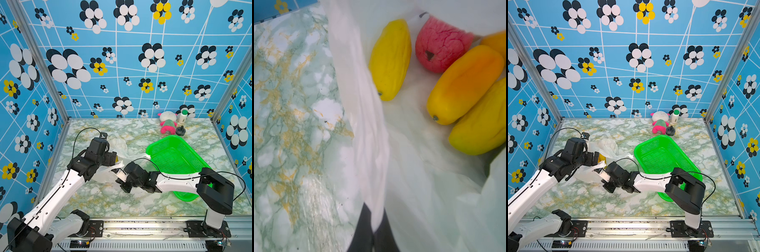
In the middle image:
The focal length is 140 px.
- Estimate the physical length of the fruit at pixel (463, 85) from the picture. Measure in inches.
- Estimated 4.3in.
